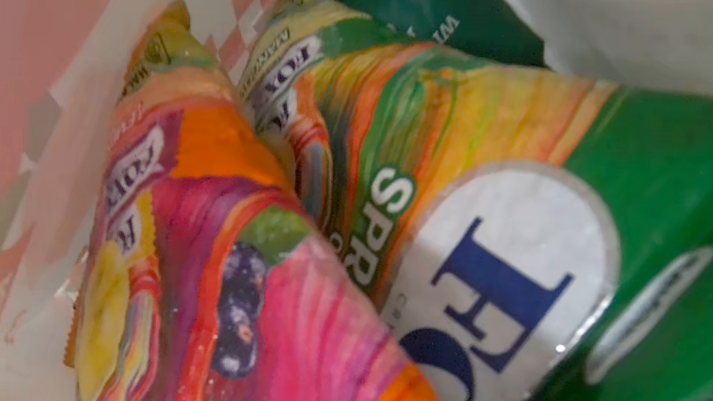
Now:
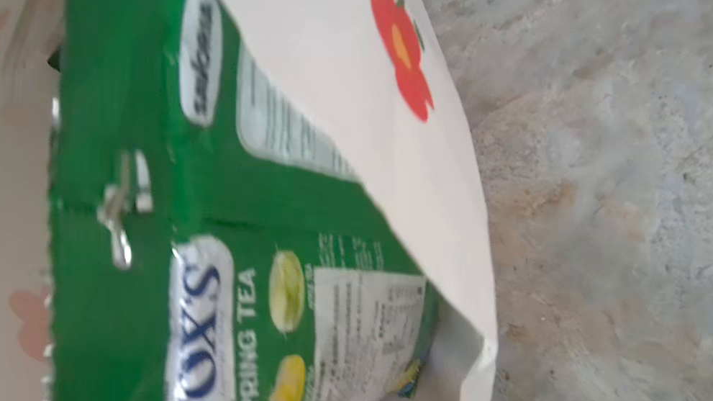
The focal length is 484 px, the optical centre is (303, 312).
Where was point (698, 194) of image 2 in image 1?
out of view
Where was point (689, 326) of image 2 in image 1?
out of view
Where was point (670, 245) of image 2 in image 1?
out of view
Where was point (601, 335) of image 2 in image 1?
out of view
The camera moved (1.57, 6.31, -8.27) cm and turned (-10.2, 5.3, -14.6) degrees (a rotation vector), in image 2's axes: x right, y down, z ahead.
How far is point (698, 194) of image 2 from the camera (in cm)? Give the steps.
Same point in image 1: out of view, so can't triangulate
Depth ≈ 19.5 cm
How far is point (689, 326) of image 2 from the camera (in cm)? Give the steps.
Same point in image 1: out of view, so can't triangulate
Depth ≈ 18.7 cm
